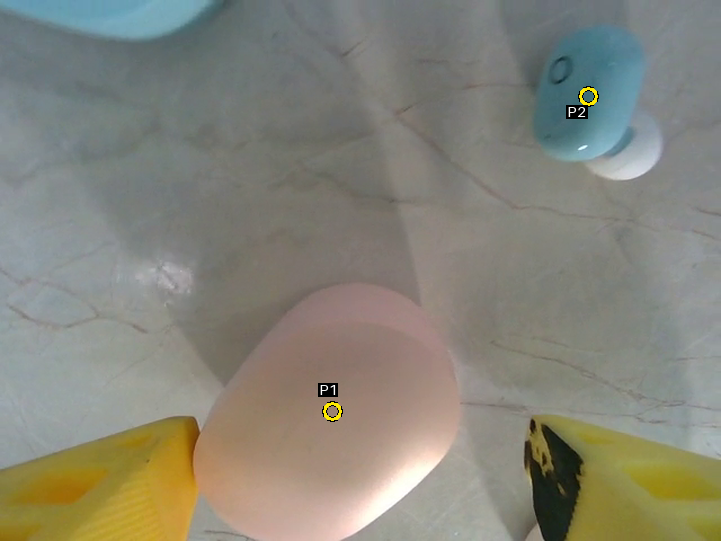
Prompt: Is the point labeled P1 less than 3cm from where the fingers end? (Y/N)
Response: Y

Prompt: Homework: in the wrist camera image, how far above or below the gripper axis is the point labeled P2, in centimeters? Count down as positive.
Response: -6.7

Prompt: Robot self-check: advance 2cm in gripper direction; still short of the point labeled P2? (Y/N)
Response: N

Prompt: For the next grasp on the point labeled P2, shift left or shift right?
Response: right

